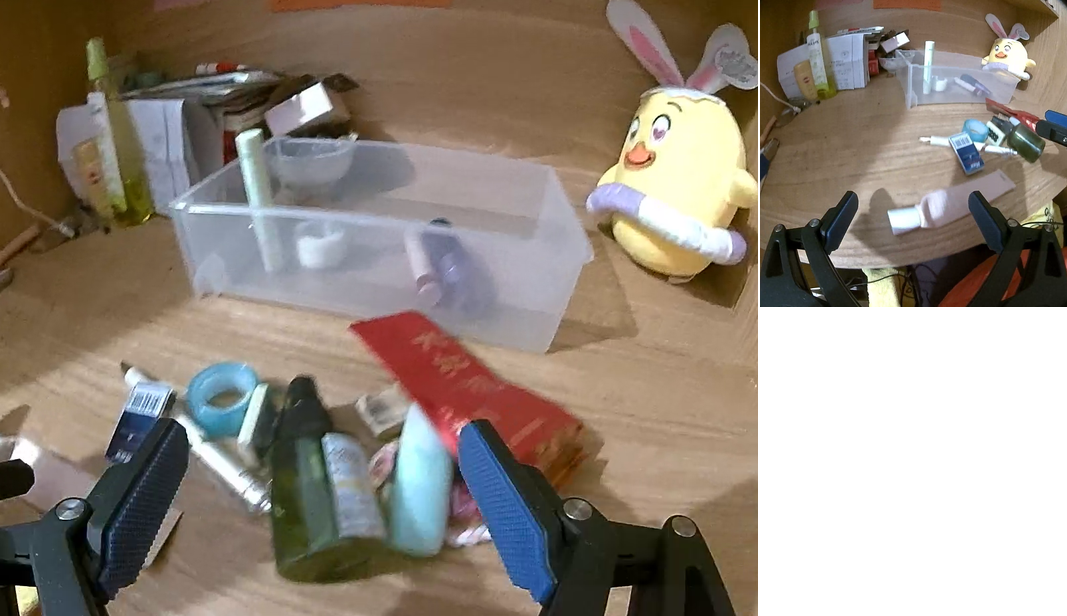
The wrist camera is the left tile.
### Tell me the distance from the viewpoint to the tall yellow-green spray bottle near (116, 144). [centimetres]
The tall yellow-green spray bottle near (116, 144) sits about 34 cm away.

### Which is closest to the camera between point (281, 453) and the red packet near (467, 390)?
Point (281, 453) sits closer.

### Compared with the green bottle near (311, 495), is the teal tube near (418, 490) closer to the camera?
no

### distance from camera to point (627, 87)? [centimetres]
It's 34 cm away.

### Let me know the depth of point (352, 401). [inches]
Around 8 in.

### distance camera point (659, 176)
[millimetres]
That's 270 mm.

